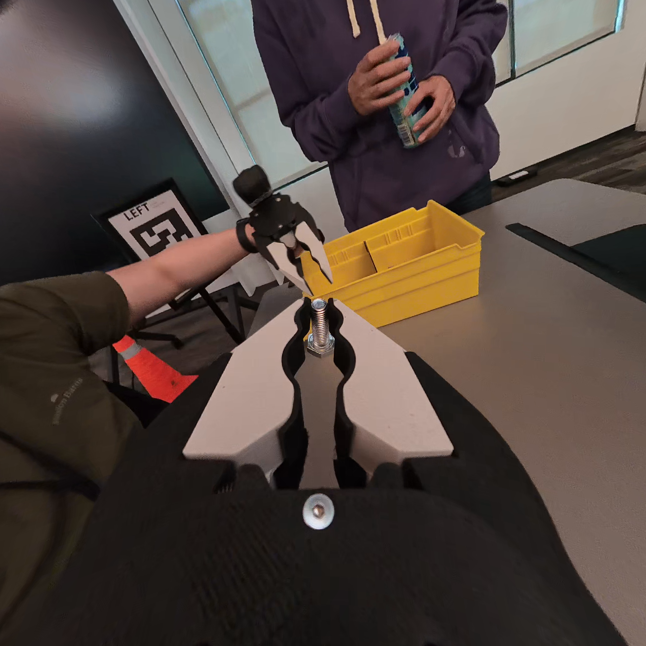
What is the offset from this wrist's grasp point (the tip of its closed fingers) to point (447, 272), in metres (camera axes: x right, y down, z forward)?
(0.178, -0.057, 0.232)

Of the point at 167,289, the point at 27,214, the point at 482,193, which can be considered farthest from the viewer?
the point at 27,214

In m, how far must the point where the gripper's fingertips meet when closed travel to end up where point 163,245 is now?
0.82

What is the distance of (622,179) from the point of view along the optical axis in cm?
183.0

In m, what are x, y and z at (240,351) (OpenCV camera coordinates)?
(-0.029, 0.010, 0.094)

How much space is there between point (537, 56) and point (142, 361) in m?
3.68

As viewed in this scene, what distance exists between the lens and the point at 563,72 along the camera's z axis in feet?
7.01

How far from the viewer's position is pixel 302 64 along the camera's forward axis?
0.56 metres

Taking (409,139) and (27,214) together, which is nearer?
(409,139)

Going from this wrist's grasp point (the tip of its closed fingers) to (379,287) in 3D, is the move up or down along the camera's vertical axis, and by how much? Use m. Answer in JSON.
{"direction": "up", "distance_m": 0.038}

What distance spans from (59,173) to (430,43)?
5.162 ft

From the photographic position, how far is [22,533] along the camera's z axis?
0.27 m

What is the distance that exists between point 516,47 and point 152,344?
13.575 feet

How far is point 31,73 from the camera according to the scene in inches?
41.09

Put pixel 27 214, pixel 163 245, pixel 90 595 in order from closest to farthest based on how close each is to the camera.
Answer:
pixel 90 595 → pixel 163 245 → pixel 27 214

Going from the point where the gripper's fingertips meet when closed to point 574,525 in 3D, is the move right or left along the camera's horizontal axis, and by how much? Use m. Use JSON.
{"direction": "right", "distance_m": 0.181}

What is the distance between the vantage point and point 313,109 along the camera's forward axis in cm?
58.0

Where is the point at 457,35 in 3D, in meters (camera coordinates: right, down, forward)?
(0.254, -0.542, 0.511)

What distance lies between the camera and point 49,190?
1261 mm

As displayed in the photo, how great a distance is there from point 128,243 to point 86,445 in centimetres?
57.9

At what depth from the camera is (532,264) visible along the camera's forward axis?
0.42m

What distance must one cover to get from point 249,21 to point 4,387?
2968 mm

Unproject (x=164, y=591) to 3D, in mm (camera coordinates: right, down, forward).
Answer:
(-24, 41, 41)

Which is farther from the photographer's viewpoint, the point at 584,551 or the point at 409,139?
the point at 409,139

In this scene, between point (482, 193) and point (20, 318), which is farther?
point (482, 193)

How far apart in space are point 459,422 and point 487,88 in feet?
2.44

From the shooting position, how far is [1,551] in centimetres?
25.2
